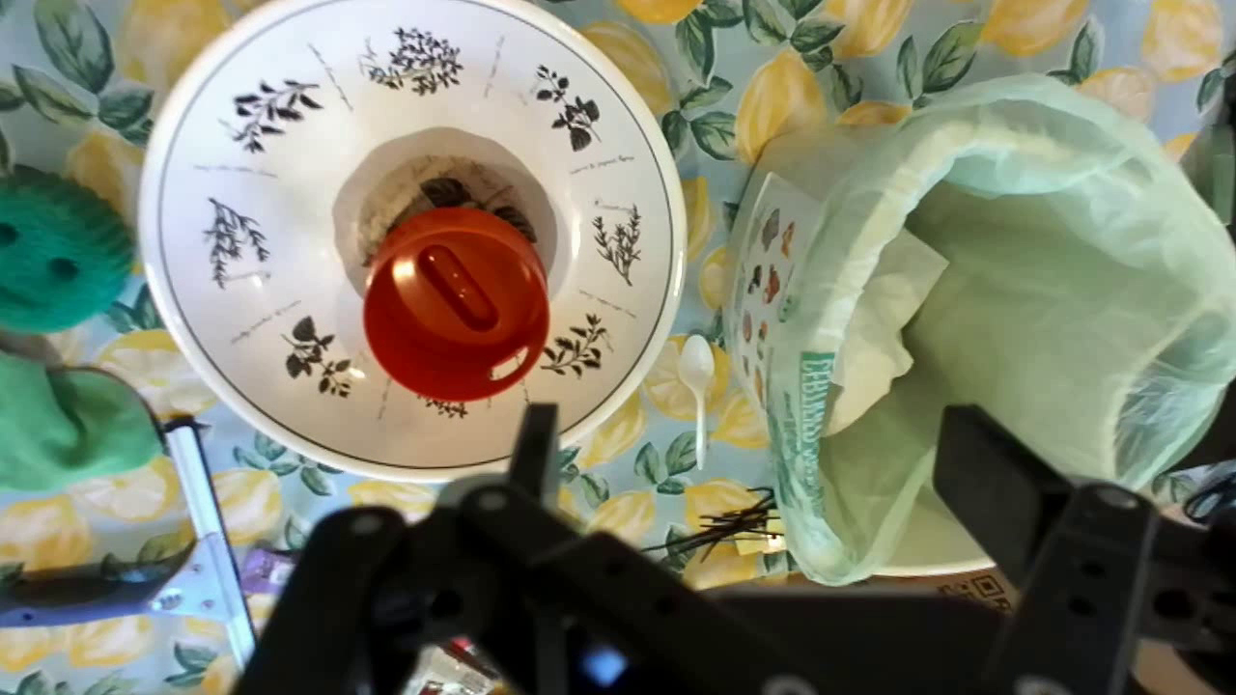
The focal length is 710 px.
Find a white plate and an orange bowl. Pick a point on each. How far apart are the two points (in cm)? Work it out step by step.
White plate: pixel (289, 184), depth ≈ 46.2 cm
Orange bowl: pixel (456, 307), depth ≈ 51.1 cm
Difference across the image ≈ 12.4 cm
Depth difference = 51.1 - 46.2 = 4.9 cm
Distance = √(difference across the image² + depth difference²) = √(12.4² + 4.9²) = 13.3 cm
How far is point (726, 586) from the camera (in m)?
0.680
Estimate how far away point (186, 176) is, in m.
0.414
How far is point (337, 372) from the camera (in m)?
0.514
